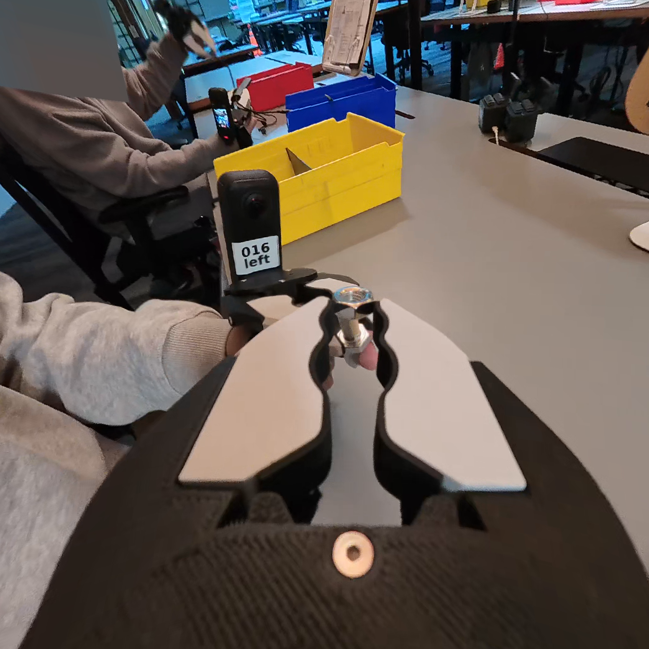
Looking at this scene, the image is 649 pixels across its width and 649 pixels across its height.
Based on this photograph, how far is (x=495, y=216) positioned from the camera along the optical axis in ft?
1.58

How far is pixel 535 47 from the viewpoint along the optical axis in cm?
176.0

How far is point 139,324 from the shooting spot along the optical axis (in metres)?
0.35

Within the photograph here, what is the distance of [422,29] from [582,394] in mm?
3400

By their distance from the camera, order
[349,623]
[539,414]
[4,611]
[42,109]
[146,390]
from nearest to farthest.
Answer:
1. [349,623]
2. [4,611]
3. [539,414]
4. [146,390]
5. [42,109]

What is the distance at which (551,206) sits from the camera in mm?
466

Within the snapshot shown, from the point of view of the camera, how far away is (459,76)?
2801 mm

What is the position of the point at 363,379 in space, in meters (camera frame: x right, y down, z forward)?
(0.041, 0.056, 0.341)

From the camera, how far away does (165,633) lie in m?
0.04

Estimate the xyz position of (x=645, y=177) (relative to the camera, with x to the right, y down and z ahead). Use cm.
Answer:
(47.9, -21.9, 45.7)

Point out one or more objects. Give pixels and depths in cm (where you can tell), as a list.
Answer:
- red bin (275, 85): 131.7 cm
- blue bin (340, 106)
- yellow bin (345, 180): 52.0 cm
- grey tabletop (519, 311): 35.0 cm

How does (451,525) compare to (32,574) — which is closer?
(451,525)

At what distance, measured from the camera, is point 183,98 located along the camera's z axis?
2006 mm

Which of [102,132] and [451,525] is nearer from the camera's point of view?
[451,525]

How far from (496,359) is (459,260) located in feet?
0.55

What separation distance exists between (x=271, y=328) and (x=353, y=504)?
210mm

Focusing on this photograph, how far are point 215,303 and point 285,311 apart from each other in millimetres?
1336

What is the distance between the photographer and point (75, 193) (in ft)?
3.11
